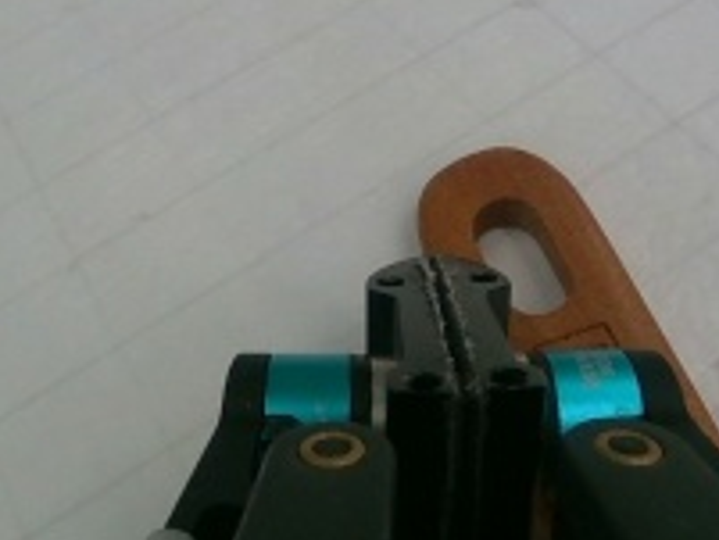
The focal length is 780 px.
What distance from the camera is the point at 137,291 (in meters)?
0.127

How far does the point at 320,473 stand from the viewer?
0.064 meters

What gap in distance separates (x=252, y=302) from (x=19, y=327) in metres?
0.039

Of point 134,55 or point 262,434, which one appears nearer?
point 262,434

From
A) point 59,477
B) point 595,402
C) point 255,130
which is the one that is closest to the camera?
point 595,402

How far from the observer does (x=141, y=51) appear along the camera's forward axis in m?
0.155

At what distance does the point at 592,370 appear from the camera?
3.06 inches

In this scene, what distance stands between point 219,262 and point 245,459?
5.6cm

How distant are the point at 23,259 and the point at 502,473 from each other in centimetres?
9.6

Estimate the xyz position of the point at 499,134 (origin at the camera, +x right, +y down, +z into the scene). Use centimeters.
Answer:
(2.3, -2.3, 13.2)

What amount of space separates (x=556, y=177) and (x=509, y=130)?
2.7 centimetres

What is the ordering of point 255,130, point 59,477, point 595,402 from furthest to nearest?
point 255,130
point 59,477
point 595,402

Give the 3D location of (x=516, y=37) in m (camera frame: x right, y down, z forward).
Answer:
(0.028, -0.042, 0.142)

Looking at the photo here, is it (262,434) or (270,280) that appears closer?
(262,434)

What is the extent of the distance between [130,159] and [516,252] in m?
0.074

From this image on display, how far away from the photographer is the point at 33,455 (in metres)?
0.115

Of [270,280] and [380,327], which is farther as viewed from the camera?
[270,280]

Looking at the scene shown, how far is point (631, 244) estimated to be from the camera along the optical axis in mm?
117

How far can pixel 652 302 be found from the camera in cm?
11.0

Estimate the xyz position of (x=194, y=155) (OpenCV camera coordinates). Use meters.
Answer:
(-0.029, -0.020, 0.139)

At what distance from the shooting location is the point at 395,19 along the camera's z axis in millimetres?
149

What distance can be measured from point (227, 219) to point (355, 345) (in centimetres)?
3.3

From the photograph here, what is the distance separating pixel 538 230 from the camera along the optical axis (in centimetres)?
10.3
